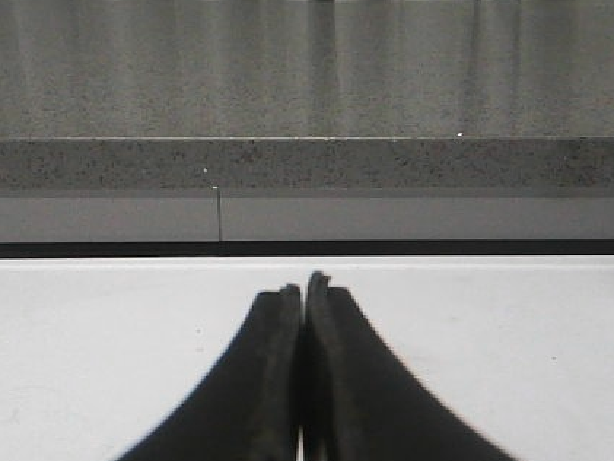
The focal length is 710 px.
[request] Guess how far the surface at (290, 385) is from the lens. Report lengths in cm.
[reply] 9.8
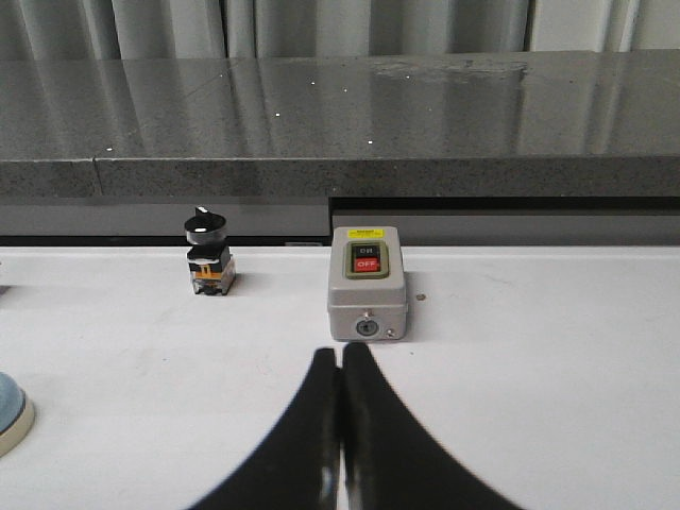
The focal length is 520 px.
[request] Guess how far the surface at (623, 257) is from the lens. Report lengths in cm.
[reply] 49.8
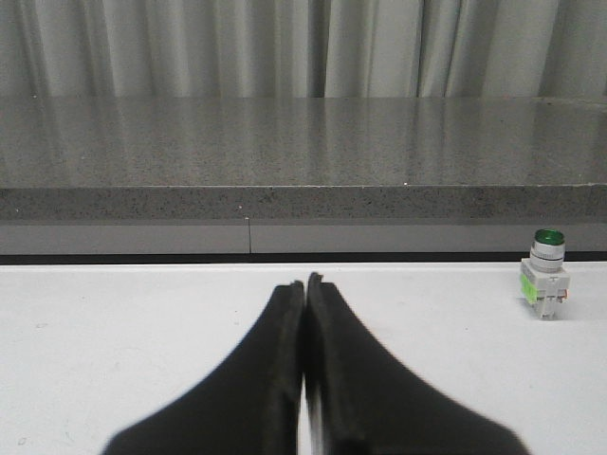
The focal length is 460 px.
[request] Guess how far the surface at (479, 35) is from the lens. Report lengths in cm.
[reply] 105.8
